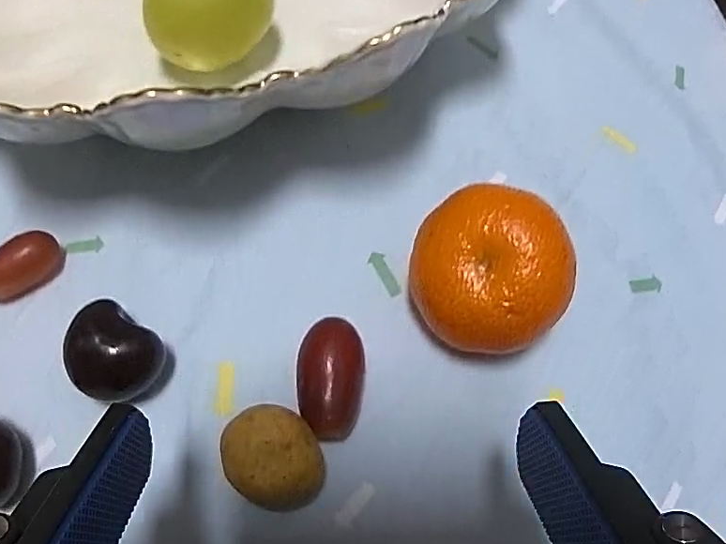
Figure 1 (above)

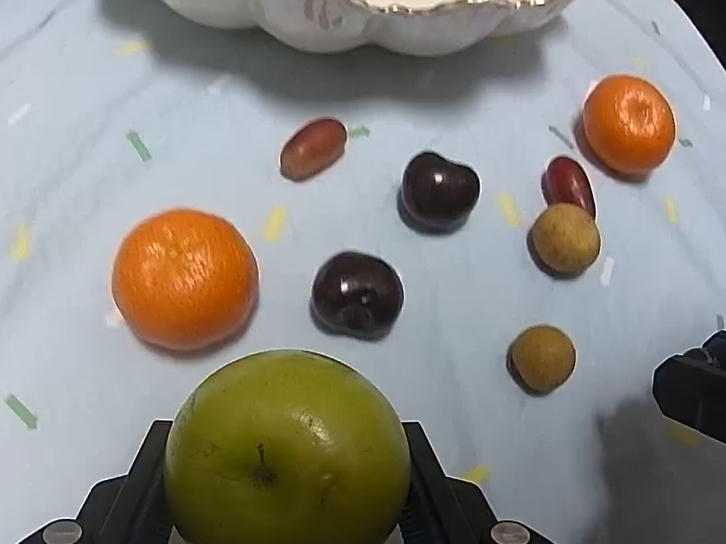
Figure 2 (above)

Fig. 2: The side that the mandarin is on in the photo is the left.
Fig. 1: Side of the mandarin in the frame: right.
